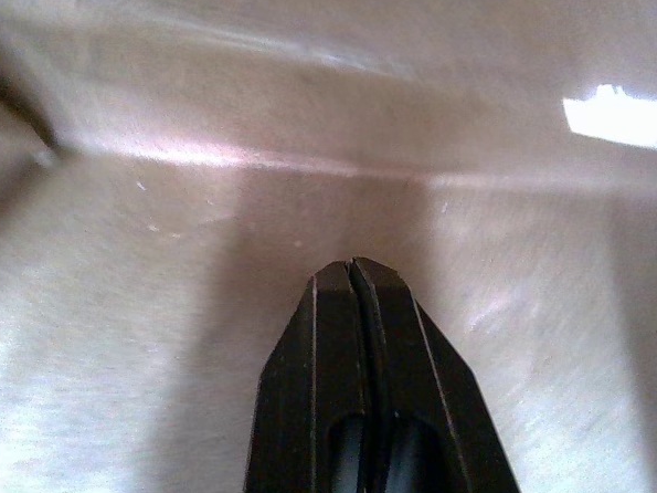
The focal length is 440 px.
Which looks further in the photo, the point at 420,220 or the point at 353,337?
the point at 420,220

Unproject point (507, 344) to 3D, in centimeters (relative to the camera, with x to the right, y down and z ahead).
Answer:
(4.1, 2.3, 10.1)

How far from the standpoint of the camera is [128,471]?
0.081 metres

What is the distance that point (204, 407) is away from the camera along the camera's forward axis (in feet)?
0.284

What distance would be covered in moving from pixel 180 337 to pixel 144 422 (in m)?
0.018

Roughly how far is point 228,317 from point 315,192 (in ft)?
0.118

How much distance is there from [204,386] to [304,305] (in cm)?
3.1

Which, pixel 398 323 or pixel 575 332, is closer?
pixel 398 323

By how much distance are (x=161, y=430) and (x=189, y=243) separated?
41 mm

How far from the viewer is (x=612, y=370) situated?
0.097 metres

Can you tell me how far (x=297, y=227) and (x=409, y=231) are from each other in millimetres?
26

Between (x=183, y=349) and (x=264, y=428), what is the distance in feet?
0.138

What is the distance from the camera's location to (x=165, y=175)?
102 mm

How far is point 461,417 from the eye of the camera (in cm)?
5.9

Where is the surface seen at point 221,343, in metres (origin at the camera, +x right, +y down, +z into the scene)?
(-0.022, 0.020, 0.089)

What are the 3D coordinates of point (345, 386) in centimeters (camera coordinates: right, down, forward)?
(0.2, 1.9, 6.0)

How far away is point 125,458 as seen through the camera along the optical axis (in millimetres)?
82

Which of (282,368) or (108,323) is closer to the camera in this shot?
(282,368)

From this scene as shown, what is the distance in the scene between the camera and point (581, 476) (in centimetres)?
8.9

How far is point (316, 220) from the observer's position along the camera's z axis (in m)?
0.102

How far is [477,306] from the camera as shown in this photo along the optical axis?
106mm
